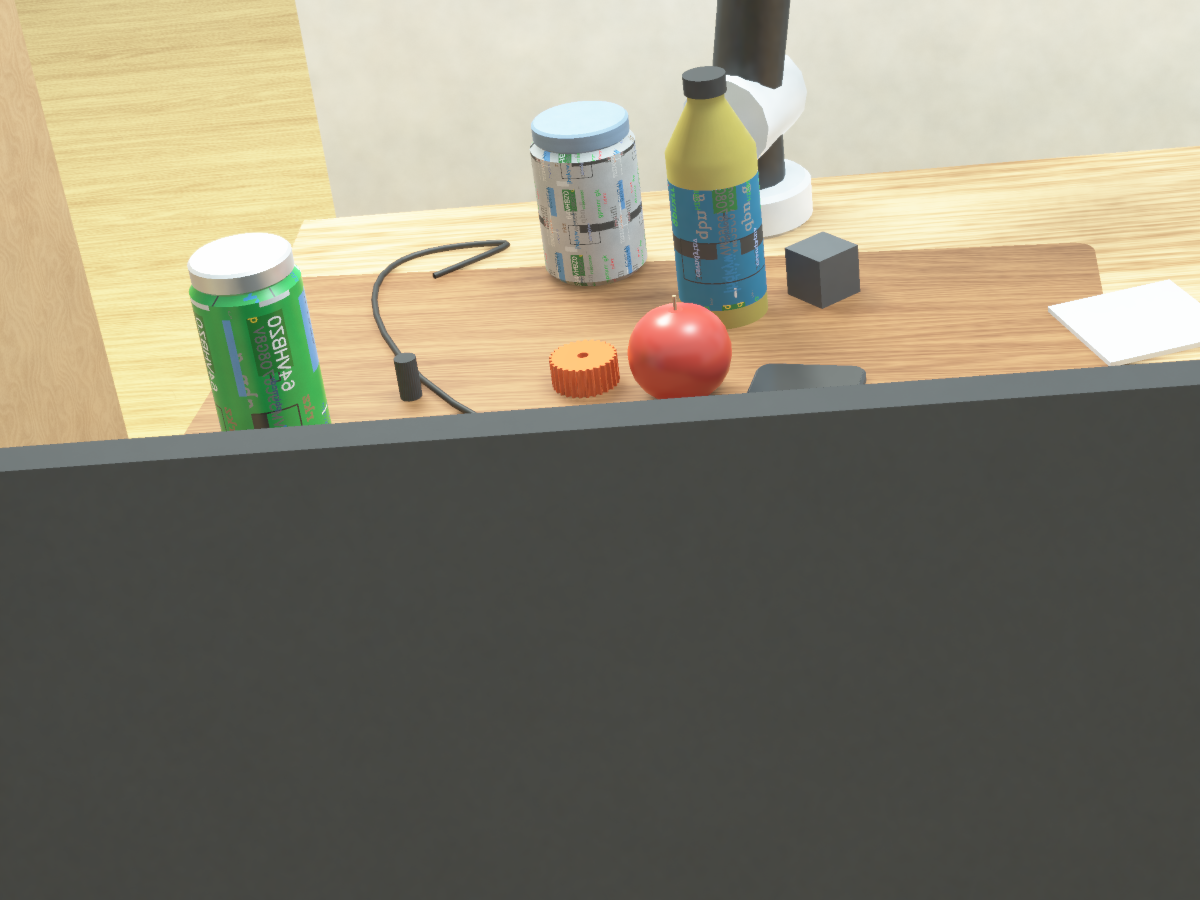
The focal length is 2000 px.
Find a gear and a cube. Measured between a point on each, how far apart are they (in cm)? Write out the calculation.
Gear: pixel (584, 368), depth: about 135.8 cm
Cube: pixel (822, 269), depth: about 142.9 cm
Gap across the image: about 18.5 cm
Depth gap = 142.9 - 135.8 = 7.1 cm
Total distance = sqrt(gap across the image^2 + depth gap^2) = sqrt(18.5^2 + 7.1^2) = 19.8 cm
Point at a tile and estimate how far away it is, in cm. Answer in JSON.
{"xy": [1134, 322], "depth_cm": 136.5}
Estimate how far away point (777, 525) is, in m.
0.802
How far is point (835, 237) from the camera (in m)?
1.458
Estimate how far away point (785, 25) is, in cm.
150.2
